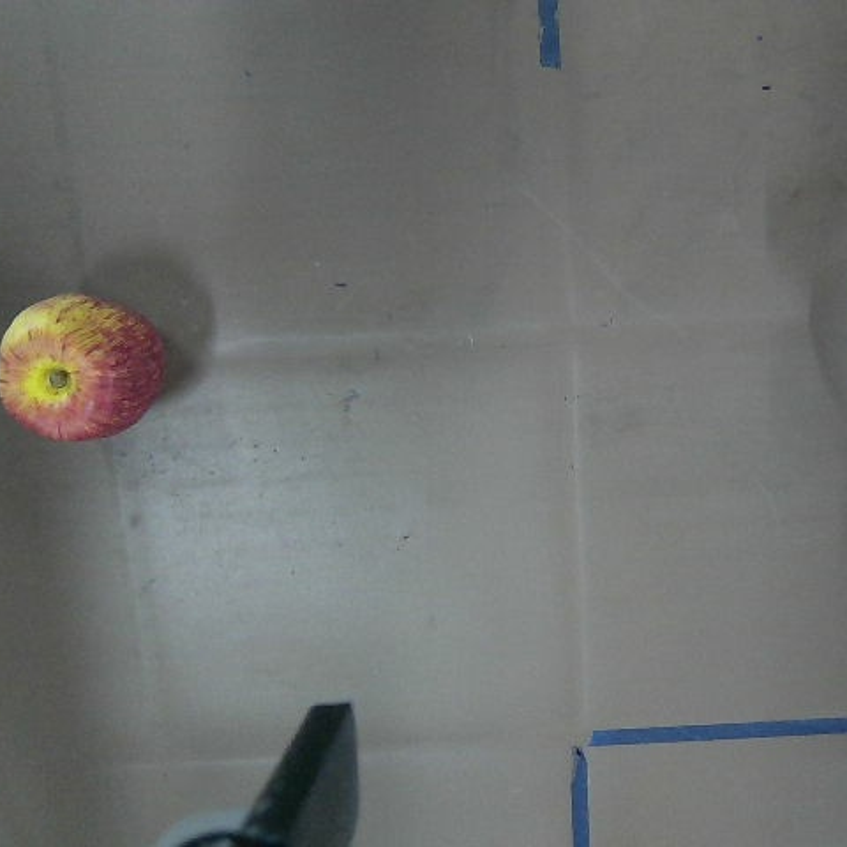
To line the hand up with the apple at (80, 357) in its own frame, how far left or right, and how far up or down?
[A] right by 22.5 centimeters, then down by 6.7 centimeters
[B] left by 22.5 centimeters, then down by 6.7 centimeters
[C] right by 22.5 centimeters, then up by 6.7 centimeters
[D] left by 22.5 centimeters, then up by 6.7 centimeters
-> D
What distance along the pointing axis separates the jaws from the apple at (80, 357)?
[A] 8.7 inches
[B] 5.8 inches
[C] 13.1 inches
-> A
